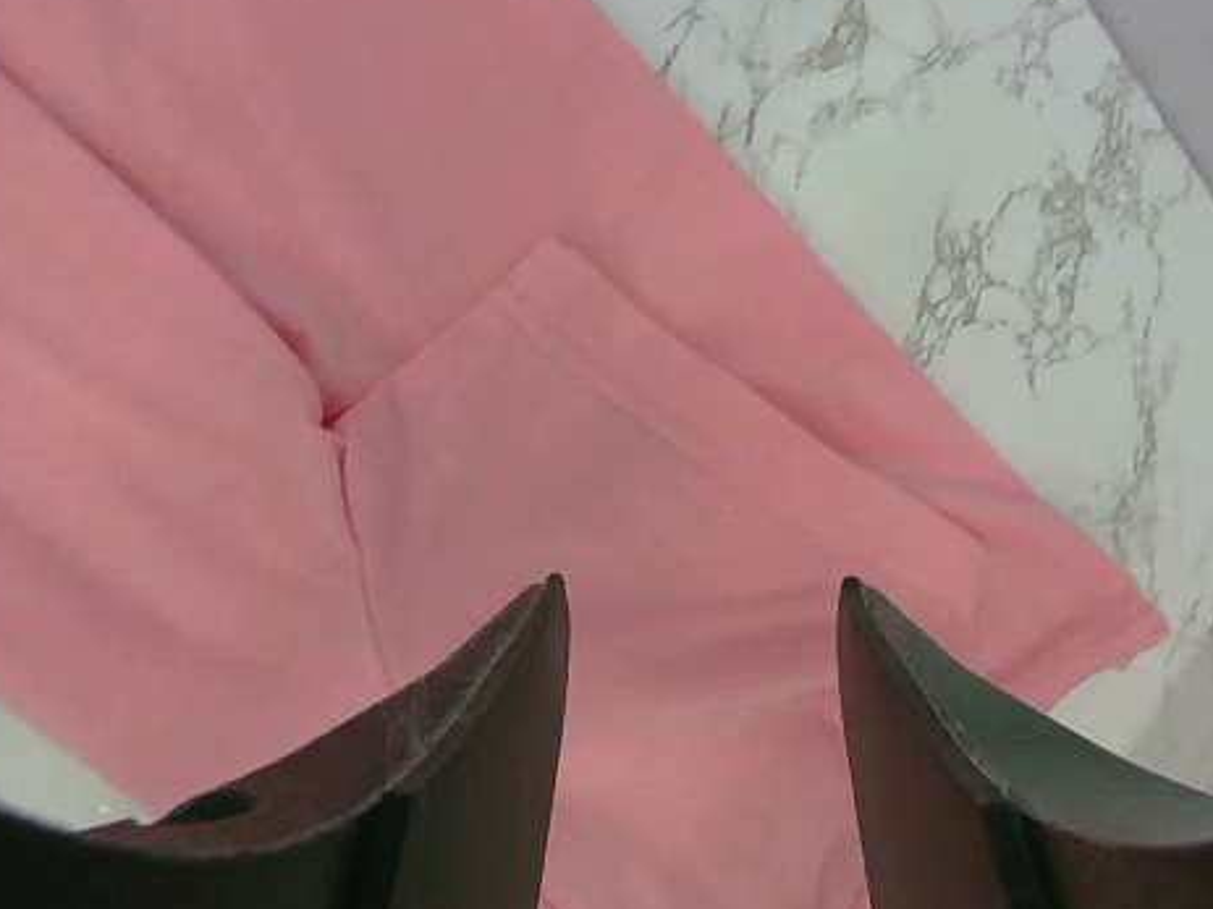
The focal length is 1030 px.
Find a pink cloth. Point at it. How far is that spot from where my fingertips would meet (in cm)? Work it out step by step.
Where the fingertips would meet: at (700, 609), depth ≈ 14.9 cm
Pink cloth: at (331, 299), depth ≈ 24.0 cm
Ahead = object depth - fingertip depth = 24.0 - 14.9 = 9.1 cm
Right of the fingertips ≈ -8.8 cm
Down from the fingertips ≈ -6.0 cm
Total distance = √(ahead² + right² + down²) = √(9.1² + (-8.8)² + (-6.0)²) = 14.0 cm
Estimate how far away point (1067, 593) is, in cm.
34.3
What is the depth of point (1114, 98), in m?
0.345
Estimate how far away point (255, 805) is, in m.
0.072
